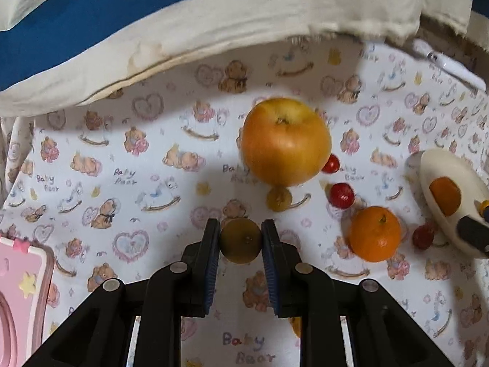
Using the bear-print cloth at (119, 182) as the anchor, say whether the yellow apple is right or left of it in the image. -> right
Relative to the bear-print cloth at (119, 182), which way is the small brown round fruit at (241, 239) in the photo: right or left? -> right
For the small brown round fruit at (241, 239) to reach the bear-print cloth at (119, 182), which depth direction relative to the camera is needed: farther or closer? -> farther
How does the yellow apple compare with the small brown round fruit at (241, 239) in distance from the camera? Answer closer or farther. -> farther
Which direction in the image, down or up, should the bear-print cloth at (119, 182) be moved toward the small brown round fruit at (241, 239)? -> down
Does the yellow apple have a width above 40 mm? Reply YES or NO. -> YES
